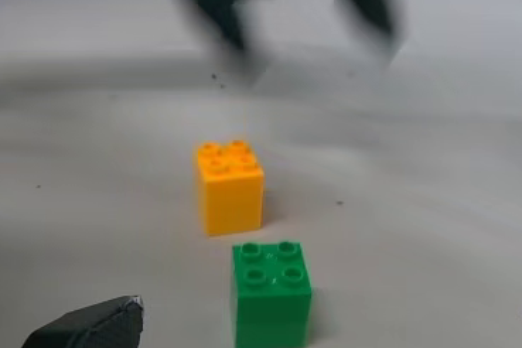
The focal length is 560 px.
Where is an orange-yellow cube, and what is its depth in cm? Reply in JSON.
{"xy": [229, 174], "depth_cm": 28.0}
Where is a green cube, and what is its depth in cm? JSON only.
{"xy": [270, 282], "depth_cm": 23.0}
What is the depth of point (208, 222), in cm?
29.1
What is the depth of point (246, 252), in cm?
24.0
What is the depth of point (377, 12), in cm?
30.6
